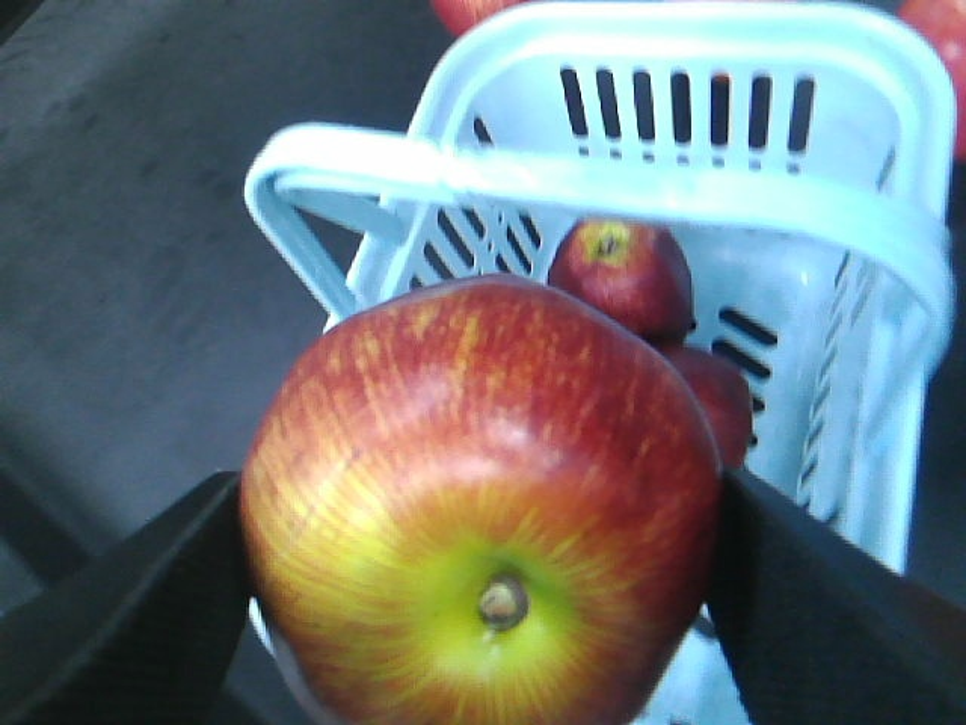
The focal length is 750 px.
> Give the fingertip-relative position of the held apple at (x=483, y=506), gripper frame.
Right by 0.00 meters, up by 0.02 meters, back by 0.02 meters
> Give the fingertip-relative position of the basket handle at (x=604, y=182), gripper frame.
Right by 0.03 meters, up by 0.04 meters, forward by 0.07 meters
